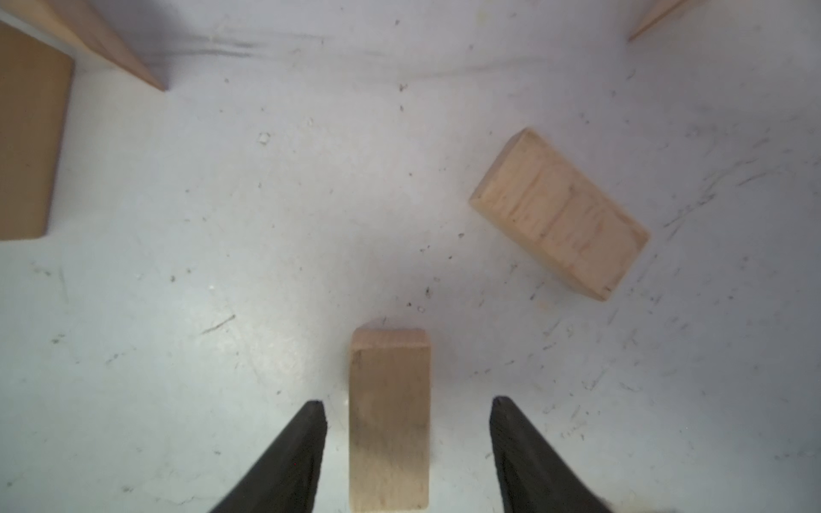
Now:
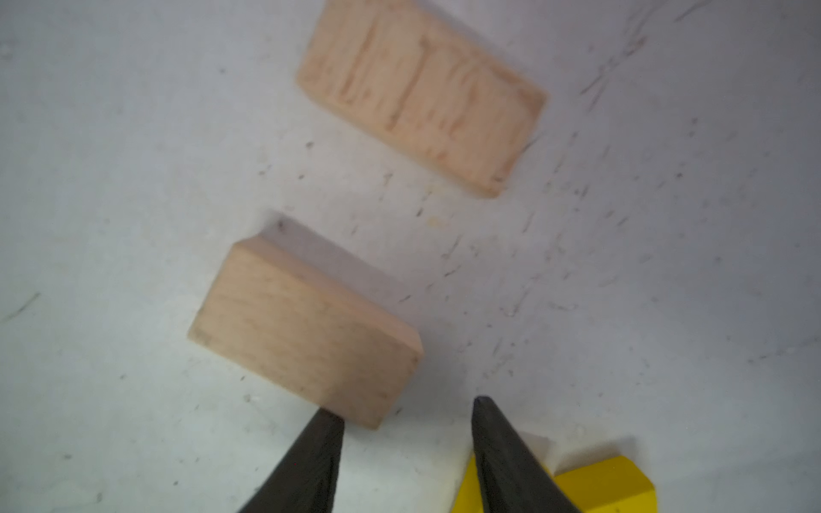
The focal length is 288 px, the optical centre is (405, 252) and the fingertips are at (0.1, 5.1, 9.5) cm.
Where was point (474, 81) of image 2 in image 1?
[601, 218]
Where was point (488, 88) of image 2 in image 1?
[610, 224]
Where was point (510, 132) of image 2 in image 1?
[621, 257]
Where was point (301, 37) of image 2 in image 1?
[472, 161]
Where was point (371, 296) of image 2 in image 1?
[483, 356]
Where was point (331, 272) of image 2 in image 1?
[457, 332]
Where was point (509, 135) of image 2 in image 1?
[620, 258]
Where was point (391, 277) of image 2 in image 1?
[502, 343]
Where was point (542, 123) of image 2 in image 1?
[642, 252]
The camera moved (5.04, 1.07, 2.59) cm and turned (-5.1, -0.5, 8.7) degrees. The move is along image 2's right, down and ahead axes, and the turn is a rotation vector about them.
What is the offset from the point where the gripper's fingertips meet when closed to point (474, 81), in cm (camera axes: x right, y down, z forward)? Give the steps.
Same point in image 1: (601, 218)
Lens distortion: small
Without the rotation = (601, 218) rotated by (5.1, 0.5, -8.7) degrees = (599, 161)
Parallax in x = 599 - 474 = 125 px
Pixels from centre = 599 - 405 = 194 px
Depth = (focal length * move right - pixels from centre * move ahead) / parallax = (288 * 5.04 - 194 * 2.59) / 125 = (1451.52 - 502.46) / 125 = 949.06 / 125 = 7.6 cm
Right of the camera: about 1.8 cm
Down from the camera: about -4.2 cm
Offset = (right, down, depth) - fingertips = (1.8, -4.2, 7.6) - (0.1, 5.1, 9.5) = (1.7, -9.3, -1.9) cm
If I closed now, would that point be between the fingertips? no
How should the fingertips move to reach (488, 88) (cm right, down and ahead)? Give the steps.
Same point in image 1: (610, 224)
Lens distortion: small
Without the rotation = (610, 224) rotated by (5.1, 0.5, -8.7) degrees = (609, 166)
Parallax in x = 609 - 488 = 121 px
Pixels from centre = 609 - 405 = 204 px
Depth = (focal length * move right - pixels from centre * move ahead) / parallax = (288 * 5.04 - 204 * 2.59) / 121 = (1451.52 - 528.36) / 121 = 923.16 / 121 = 7.6 cm
Right of the camera: about 2.2 cm
Down from the camera: about -4.0 cm
Offset = (right, down, depth) - fingertips = (2.2, -4.0, 7.6) - (0.1, 5.1, 9.5) = (2.1, -9.1, -1.9) cm
If I closed now, would that point be between the fingertips? no
